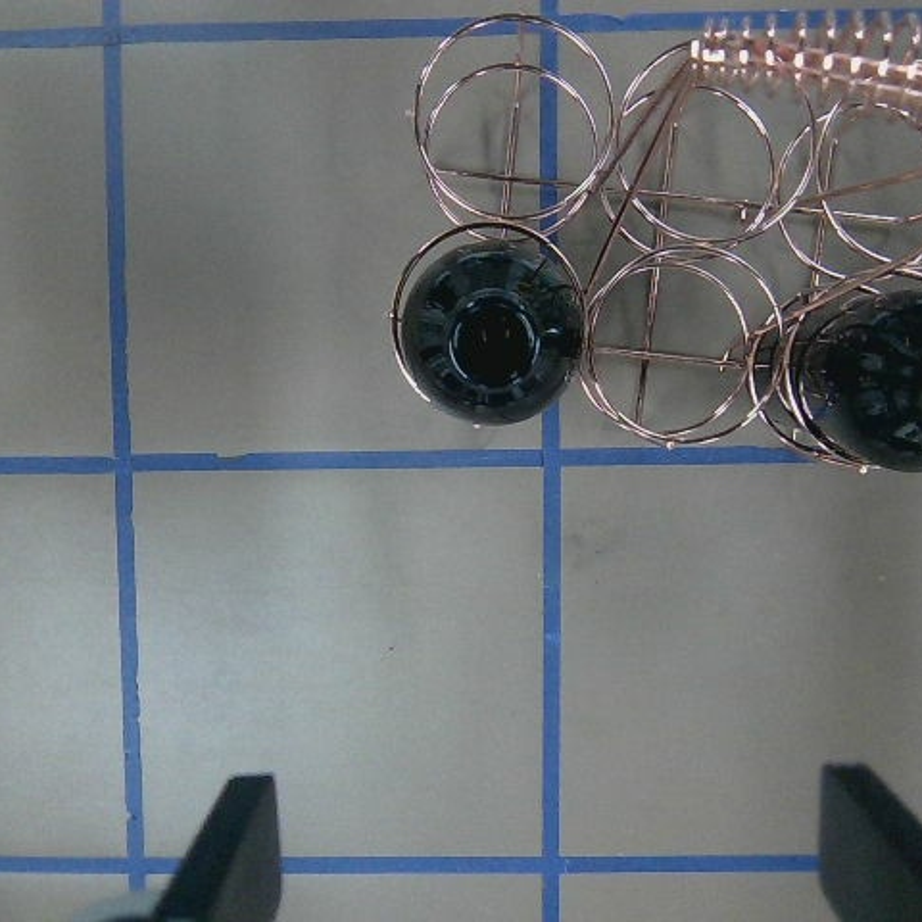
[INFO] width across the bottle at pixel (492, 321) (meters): 0.069
